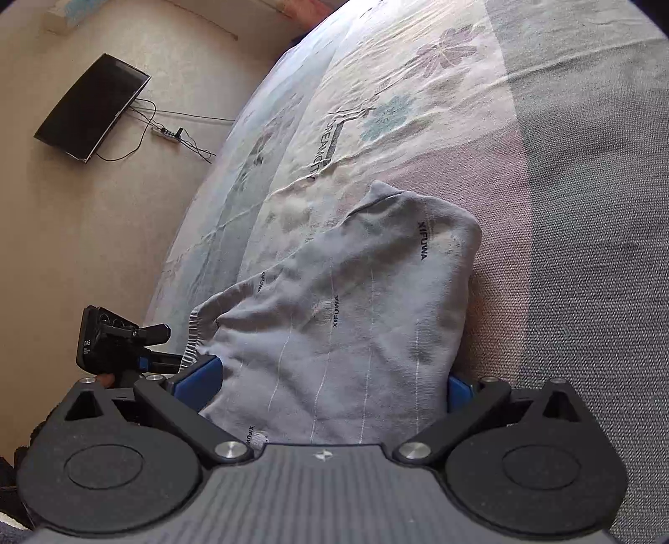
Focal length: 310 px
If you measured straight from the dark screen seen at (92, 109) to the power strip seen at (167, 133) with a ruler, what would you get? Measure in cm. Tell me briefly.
Estimated: 55 centimetres.
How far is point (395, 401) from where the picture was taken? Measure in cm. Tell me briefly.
It's roughly 14 centimetres from the lens.
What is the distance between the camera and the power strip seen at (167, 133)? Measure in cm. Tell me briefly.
Its depth is about 161 centimetres.
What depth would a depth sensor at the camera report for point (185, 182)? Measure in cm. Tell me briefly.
It's about 171 centimetres away.
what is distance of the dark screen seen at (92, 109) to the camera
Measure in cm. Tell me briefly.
That's 121 centimetres.
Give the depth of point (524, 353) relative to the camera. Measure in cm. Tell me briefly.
Point (524, 353) sits about 11 centimetres away.
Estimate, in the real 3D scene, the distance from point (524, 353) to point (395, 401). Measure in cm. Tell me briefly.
That's roughly 6 centimetres.
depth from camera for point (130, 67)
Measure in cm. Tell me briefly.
Roughly 132 centimetres.
